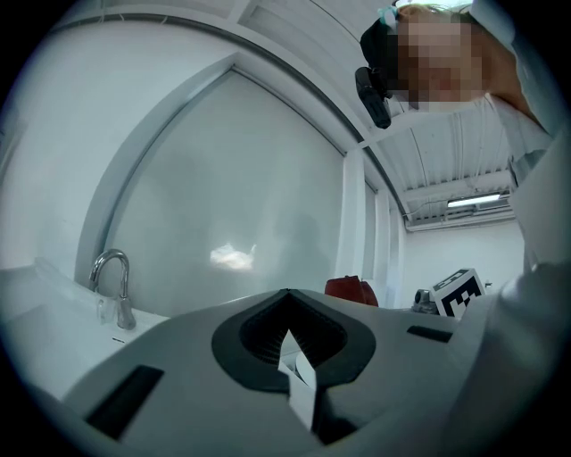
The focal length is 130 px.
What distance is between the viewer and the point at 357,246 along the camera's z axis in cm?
118.0

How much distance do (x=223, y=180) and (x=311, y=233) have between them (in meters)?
0.717

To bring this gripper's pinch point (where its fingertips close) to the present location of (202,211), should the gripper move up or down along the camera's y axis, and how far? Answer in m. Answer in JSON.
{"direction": "up", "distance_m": 0.123}

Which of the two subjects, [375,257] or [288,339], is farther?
[375,257]

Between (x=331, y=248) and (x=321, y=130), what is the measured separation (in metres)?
1.304

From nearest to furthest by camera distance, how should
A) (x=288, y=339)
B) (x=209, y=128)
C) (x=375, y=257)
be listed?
(x=209, y=128) < (x=288, y=339) < (x=375, y=257)

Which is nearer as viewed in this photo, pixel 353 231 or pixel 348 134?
pixel 353 231

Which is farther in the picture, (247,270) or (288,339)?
(288,339)

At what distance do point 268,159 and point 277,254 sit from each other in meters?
0.650

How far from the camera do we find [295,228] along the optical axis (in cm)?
93.8

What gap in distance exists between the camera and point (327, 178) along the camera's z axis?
1.272 meters

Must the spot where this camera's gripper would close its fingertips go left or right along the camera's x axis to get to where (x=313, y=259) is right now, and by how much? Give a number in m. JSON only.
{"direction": "right", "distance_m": 0.200}

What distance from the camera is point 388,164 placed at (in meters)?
1.658

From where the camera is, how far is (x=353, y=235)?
1203 millimetres

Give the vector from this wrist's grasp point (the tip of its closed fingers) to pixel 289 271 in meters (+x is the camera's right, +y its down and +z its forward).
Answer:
(0.010, 0.251, 0.753)

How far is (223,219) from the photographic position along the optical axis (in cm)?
65.9

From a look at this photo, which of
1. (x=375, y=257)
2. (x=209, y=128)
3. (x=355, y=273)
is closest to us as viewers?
(x=209, y=128)

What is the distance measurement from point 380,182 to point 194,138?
2.540m

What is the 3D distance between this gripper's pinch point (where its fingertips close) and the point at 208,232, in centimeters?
63.6

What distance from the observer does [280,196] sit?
89.6 cm

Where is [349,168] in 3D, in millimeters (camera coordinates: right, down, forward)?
(761, -705, 1475)

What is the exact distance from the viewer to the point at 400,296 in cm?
232.5

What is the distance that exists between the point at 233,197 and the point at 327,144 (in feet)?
4.310

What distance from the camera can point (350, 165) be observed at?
148.0 centimetres

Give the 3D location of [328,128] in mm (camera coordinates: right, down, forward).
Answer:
(484, -1130, 1308)

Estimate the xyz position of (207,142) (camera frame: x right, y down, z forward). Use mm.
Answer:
(-457, -483, 634)

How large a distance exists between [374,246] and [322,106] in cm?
202.9
